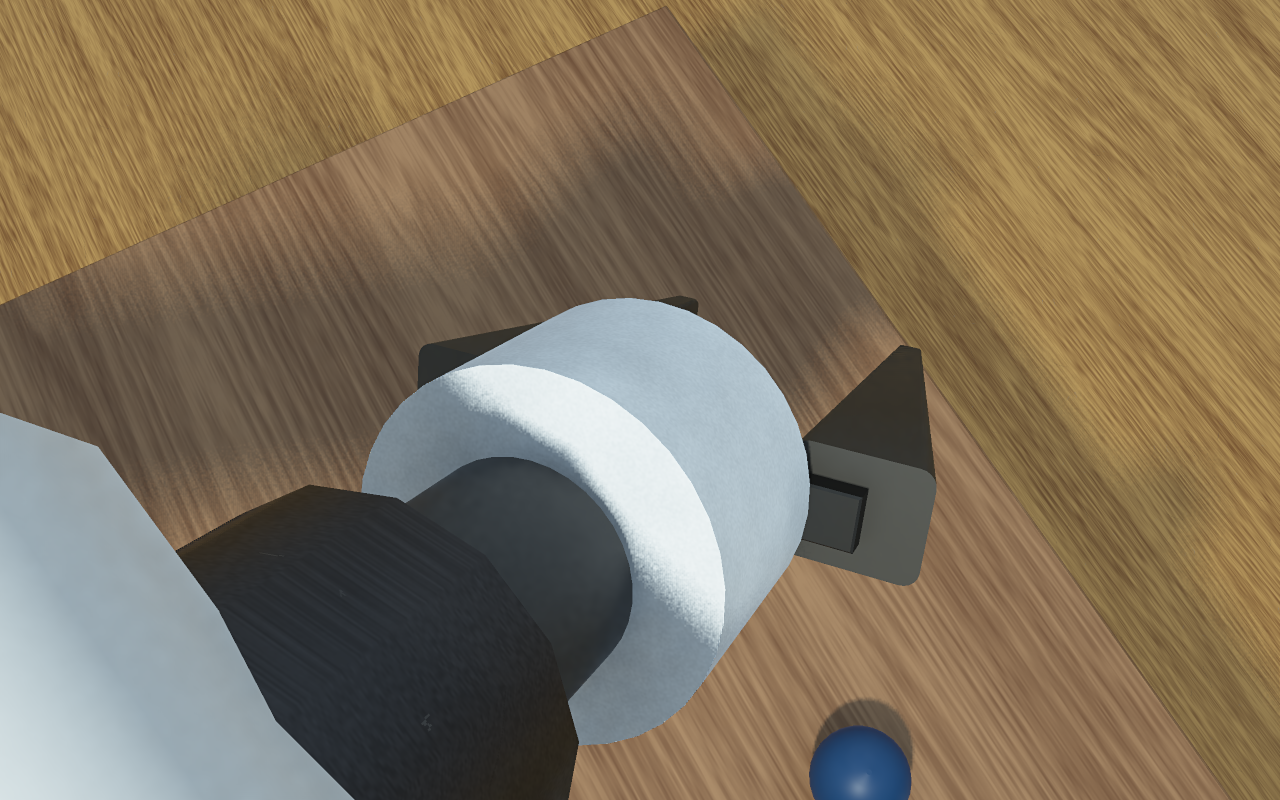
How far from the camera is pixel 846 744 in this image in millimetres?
485

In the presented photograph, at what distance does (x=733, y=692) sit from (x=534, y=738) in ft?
1.233

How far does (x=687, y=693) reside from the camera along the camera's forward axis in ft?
0.729

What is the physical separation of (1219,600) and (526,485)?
135.4cm

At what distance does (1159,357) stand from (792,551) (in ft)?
4.489

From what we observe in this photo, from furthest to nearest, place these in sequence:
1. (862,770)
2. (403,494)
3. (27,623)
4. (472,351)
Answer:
(862,770), (472,351), (403,494), (27,623)

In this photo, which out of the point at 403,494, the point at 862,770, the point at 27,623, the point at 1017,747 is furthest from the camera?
the point at 1017,747

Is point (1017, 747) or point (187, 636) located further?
point (1017, 747)

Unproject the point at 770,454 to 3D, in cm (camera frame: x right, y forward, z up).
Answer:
(2.5, 23.7, -1.0)

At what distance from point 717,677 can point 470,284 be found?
0.716ft

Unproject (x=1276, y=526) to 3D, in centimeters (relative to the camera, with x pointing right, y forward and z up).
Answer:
(71.5, 141.0, -14.2)

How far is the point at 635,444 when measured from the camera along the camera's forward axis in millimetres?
211

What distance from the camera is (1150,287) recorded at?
1.525 m

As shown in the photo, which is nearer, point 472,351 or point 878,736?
point 472,351

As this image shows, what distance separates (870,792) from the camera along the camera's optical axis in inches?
18.71

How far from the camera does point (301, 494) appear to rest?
0.176 meters

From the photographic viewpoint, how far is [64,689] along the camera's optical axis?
112 millimetres

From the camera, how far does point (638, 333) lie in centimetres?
23.8

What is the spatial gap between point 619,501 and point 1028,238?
4.707 ft

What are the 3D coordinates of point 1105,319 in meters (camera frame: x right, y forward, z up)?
(0.559, 1.507, 0.097)

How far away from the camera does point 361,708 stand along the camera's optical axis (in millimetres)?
141

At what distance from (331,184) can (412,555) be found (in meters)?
0.489
